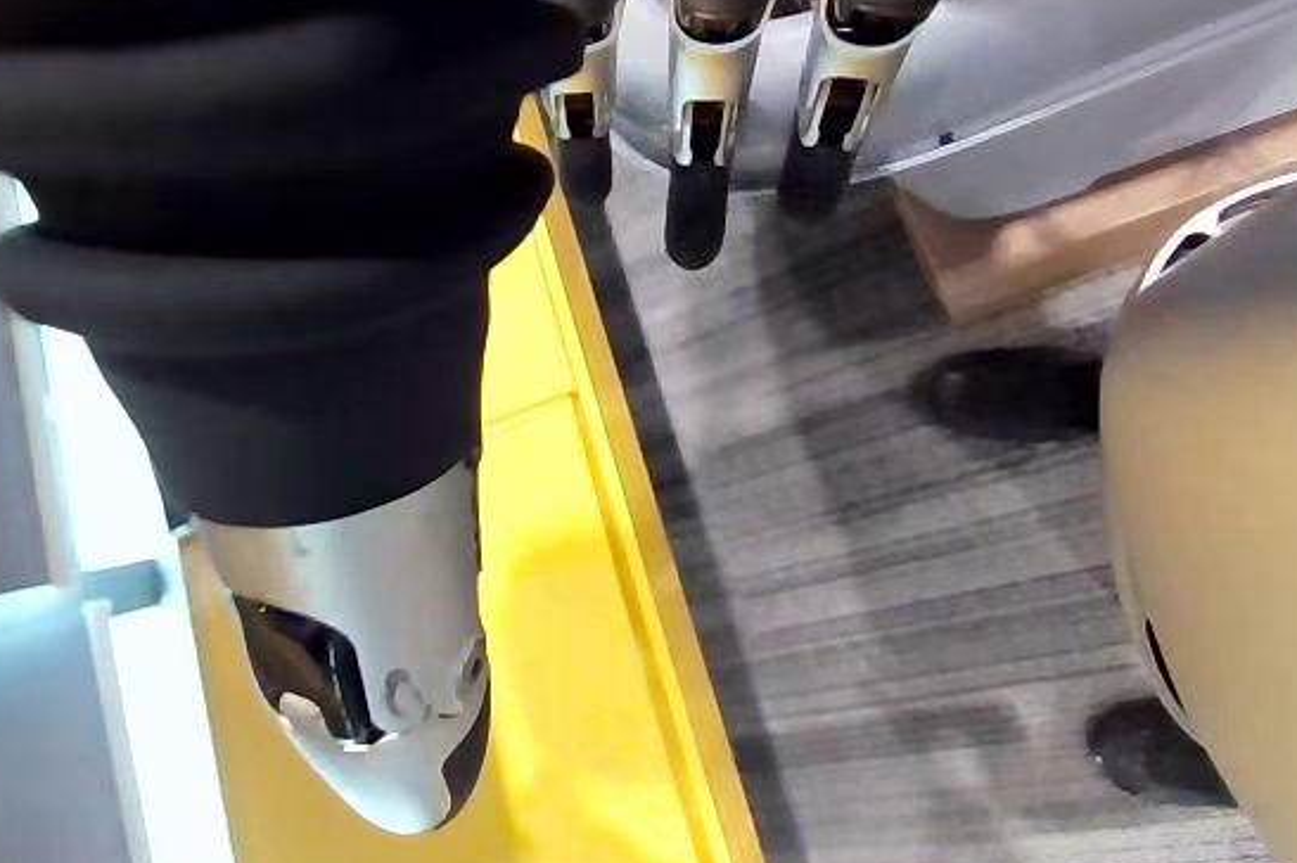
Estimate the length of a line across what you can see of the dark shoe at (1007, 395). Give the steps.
Physical size ≈ 6.6 cm
Endpoints: (1007, 349), (1007, 439)
Size in the image = 439 - 349 = 90 px
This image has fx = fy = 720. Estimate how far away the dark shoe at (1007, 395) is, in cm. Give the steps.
Depth = focal length × physical size / size in the image = 720 × 6.6 / 90 = 52.8 cm
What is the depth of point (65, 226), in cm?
5.0
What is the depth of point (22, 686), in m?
0.789
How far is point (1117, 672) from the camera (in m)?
0.501
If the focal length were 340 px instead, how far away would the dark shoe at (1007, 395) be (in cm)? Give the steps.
Depth = focal length × physical size / size in the image = 340 × 6.6 / 90 = 24.9 cm
